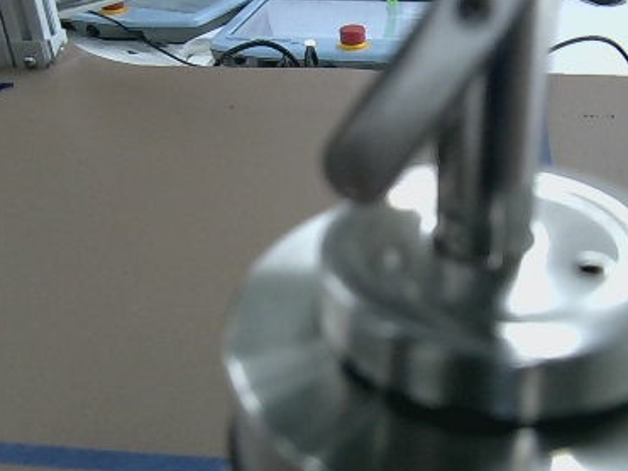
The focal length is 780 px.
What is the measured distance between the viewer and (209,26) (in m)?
0.992

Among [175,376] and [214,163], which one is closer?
[175,376]

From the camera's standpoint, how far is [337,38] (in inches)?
35.14

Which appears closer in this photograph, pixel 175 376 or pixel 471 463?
pixel 471 463

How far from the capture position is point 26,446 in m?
0.300

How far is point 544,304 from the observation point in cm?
11.7

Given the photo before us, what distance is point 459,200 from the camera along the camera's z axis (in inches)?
4.86

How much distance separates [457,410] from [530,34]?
0.055 m

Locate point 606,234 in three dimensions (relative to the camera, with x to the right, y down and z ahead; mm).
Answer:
(50, 0, 131)

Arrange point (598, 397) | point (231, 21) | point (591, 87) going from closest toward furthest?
point (598, 397) < point (591, 87) < point (231, 21)

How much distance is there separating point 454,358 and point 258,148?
408 mm

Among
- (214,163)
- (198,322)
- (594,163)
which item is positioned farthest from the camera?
(214,163)

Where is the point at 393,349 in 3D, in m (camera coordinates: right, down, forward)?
(0.012, 0.017, 0.116)

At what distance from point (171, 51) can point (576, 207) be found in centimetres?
88.1

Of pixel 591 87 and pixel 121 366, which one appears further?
pixel 591 87

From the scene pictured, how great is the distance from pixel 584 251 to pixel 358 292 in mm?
39

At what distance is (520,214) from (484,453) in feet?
0.126

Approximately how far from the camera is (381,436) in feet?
0.384

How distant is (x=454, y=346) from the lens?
0.365 feet

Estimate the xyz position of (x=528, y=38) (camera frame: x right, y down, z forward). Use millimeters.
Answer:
(31, -28, 110)

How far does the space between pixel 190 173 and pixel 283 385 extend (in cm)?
36.8

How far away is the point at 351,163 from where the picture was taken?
112 mm

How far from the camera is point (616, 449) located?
0.369 ft
